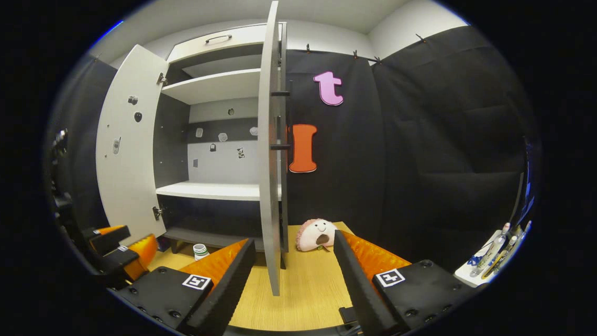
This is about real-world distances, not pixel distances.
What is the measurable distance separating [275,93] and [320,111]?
0.78 meters

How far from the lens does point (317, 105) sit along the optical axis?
3.176ft

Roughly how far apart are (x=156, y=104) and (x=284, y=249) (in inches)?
32.42

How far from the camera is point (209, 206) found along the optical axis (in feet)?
2.72

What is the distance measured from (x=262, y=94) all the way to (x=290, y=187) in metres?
0.79

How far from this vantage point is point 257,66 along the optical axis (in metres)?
0.67

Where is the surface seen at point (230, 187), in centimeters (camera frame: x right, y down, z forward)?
(-28.0, 9.2, 64.0)

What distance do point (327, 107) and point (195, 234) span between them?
1072 mm

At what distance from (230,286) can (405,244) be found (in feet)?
4.10

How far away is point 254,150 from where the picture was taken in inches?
31.97

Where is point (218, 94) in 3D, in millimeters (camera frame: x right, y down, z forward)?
(-382, -402, 664)

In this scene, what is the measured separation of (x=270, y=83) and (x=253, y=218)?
2.578 feet

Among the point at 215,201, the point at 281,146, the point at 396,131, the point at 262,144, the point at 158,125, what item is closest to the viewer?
the point at 262,144

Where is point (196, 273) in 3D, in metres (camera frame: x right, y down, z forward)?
(-0.065, 0.079, 0.072)

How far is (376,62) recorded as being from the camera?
103.3cm

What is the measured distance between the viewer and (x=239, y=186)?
0.67 meters

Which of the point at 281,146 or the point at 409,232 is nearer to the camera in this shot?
the point at 281,146

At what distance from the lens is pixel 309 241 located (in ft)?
2.35

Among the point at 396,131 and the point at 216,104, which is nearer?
the point at 216,104

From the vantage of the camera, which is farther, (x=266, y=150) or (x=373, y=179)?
(x=373, y=179)

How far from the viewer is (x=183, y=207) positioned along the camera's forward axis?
0.71 meters

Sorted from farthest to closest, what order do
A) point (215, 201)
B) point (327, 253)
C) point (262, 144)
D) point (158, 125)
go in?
1. point (215, 201)
2. point (327, 253)
3. point (158, 125)
4. point (262, 144)

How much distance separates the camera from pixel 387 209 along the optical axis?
106.3 centimetres
